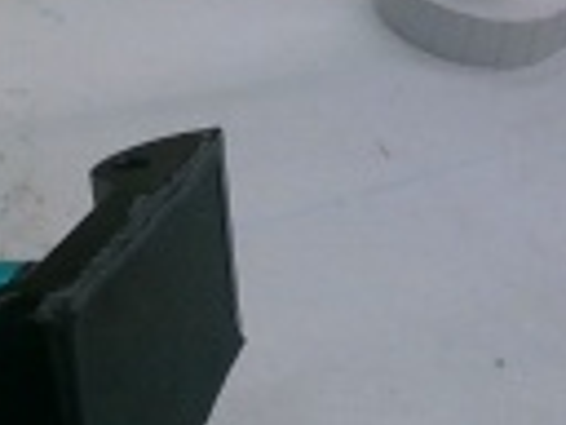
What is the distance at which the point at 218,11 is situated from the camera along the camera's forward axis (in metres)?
0.277

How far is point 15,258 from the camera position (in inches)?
8.01

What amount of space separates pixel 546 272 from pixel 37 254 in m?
0.107

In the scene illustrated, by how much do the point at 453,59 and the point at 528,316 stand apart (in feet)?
0.315

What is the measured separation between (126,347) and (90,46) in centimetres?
18.8

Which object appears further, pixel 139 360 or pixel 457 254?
pixel 457 254

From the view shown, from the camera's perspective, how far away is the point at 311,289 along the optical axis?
0.203m

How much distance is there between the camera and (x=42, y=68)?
250 mm

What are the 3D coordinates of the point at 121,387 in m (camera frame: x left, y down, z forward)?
(0.012, 0.014, 0.081)

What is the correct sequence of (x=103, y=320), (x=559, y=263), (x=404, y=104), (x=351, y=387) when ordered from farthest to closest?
(x=404, y=104), (x=559, y=263), (x=351, y=387), (x=103, y=320)

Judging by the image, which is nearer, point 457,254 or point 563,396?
point 563,396

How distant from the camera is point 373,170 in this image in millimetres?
232

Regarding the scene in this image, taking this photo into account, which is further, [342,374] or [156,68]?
[156,68]

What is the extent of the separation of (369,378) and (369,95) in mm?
93

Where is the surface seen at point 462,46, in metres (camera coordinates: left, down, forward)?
(-0.051, -0.047, 0.268)

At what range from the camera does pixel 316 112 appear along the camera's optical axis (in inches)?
9.71

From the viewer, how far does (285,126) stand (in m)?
0.242

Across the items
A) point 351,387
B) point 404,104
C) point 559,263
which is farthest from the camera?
point 404,104

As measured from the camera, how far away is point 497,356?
0.192m

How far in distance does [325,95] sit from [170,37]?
0.045 metres

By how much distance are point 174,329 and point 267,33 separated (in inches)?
7.51

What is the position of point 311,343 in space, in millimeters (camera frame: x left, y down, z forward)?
(-6, 26, 192)

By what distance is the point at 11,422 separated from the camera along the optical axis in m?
0.076
